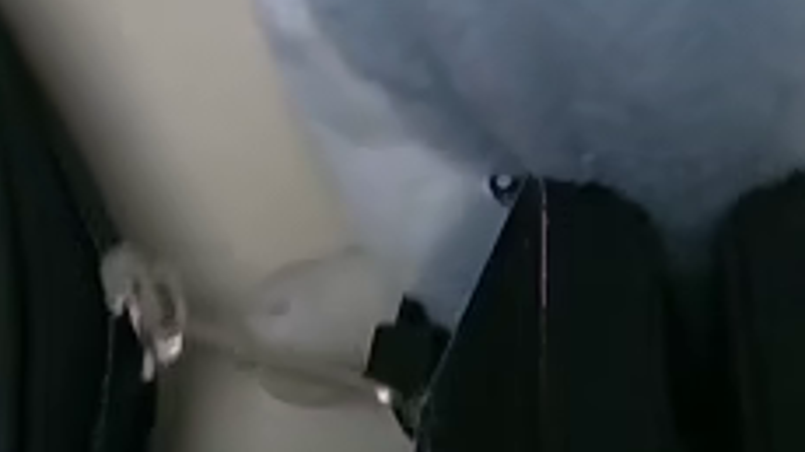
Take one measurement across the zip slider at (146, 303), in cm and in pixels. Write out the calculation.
True size ≈ 1.3 cm
Opposite edges: (119, 248), (175, 360)
Size in the image = √((175 - 119)² + (360 - 248)²) = 125 px
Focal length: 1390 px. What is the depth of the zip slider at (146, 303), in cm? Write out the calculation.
Distance from the camera = focal length × true size / size in the image = 1390 × 1.3 / 125 = 14.5 cm
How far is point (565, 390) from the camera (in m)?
0.090
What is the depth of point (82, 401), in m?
0.124
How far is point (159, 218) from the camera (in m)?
0.139
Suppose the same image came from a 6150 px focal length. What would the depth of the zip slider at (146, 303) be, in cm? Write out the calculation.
Distance from the camera = focal length × true size / size in the image = 6150 × 1.3 / 125 = 64.0 cm
